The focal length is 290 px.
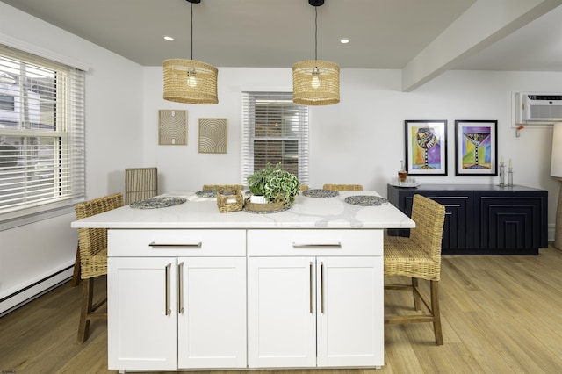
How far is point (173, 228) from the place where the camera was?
1565 mm

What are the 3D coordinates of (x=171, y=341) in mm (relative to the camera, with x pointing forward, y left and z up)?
(1590, 609, -859)

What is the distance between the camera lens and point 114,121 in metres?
3.48

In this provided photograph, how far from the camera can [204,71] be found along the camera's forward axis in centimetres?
203

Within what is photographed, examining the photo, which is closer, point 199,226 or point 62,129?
point 199,226

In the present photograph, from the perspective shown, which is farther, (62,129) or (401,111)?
(401,111)

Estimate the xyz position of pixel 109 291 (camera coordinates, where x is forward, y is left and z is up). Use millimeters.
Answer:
(1581, 951, -581)

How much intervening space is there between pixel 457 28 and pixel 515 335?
98.9 inches

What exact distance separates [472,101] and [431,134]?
73 cm

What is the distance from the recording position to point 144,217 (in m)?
1.65

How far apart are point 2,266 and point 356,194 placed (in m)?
3.01

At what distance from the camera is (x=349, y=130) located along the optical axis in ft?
13.2

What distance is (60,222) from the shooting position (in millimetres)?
2820

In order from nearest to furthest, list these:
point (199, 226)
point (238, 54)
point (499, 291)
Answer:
point (199, 226)
point (499, 291)
point (238, 54)

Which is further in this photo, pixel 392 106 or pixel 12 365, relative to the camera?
pixel 392 106

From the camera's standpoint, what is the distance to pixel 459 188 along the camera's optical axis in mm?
3635

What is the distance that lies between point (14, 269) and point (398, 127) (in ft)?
14.7

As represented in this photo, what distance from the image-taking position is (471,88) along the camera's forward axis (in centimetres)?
397

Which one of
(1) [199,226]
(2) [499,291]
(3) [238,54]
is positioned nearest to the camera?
(1) [199,226]

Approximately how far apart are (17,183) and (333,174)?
3.41 metres

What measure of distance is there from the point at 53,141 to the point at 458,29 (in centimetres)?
392

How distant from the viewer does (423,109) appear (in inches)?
157

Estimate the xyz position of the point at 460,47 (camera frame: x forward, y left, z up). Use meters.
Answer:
(2.50, -1.58, 1.22)
